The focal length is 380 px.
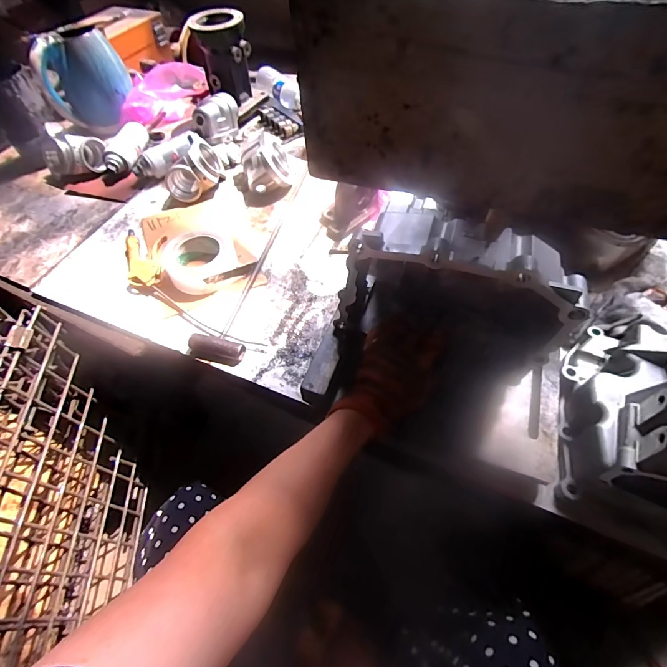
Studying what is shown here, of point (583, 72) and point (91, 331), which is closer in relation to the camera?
point (583, 72)

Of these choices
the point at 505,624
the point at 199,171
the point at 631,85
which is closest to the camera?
the point at 631,85

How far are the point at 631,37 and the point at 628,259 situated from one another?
0.59 meters

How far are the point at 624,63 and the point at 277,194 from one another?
27.56 inches

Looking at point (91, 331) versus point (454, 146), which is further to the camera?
point (91, 331)

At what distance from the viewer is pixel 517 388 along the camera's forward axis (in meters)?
0.49

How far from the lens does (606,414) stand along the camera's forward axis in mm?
443

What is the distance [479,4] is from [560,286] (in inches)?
10.27

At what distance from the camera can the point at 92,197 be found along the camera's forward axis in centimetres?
82.4

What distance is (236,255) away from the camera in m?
0.68

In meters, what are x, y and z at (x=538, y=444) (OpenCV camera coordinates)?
(0.238, 0.129, 0.467)

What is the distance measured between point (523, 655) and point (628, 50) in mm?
507

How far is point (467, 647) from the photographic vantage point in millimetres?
432

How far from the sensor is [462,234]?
0.40 meters

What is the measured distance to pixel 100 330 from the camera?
24.35 inches

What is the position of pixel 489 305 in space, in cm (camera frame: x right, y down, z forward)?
(18.5, -3.5, 46.6)

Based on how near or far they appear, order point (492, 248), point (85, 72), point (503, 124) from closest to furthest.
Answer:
point (503, 124), point (492, 248), point (85, 72)

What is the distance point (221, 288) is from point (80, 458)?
40.7 cm

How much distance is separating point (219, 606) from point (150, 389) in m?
0.68

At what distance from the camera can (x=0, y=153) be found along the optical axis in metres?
0.93

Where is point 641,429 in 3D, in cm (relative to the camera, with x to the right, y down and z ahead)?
(29.7, 9.2, 39.2)

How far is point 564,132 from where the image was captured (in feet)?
0.64

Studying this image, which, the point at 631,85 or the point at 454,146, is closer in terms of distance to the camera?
the point at 631,85
